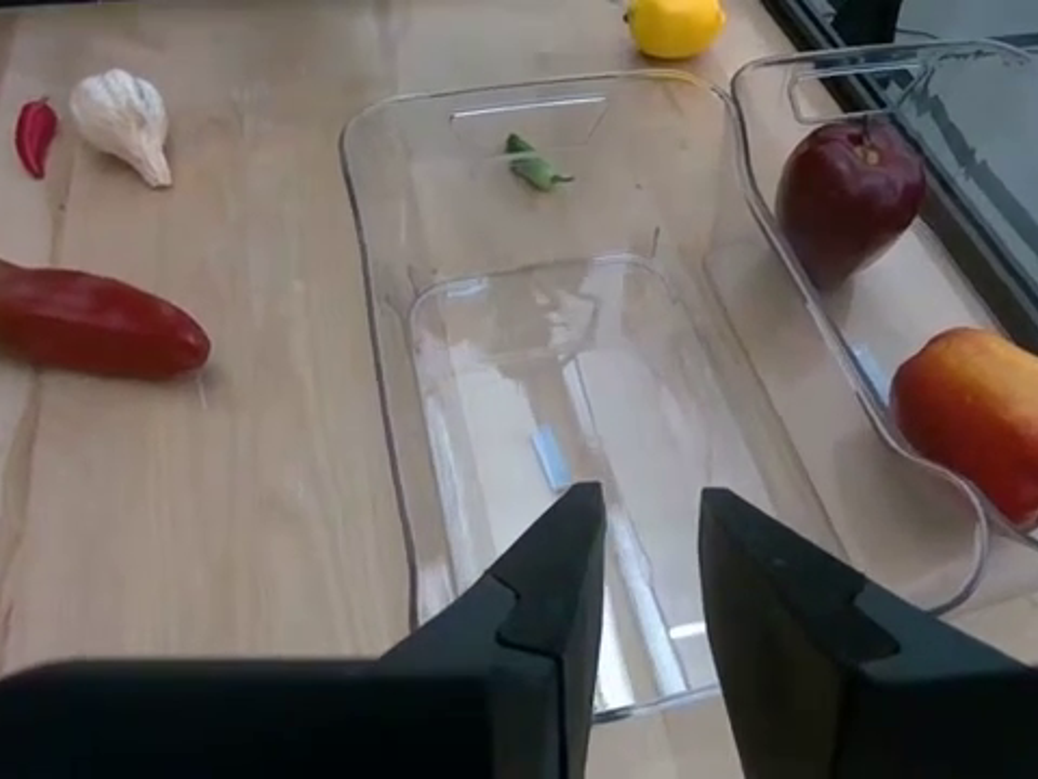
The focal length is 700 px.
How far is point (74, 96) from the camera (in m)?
0.384
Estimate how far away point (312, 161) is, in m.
0.423
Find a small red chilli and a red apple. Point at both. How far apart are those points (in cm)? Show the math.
Small red chilli: pixel (37, 120), depth ≈ 41.2 cm
Red apple: pixel (850, 195), depth ≈ 33.4 cm
Gap across the image ≈ 45.8 cm
Depth gap = 41.2 - 33.4 = 7.8 cm
Straight-line distance = √(gap across the image² + depth gap²) = √(45.8² + 7.8²) = 46.5 cm
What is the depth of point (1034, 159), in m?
0.455
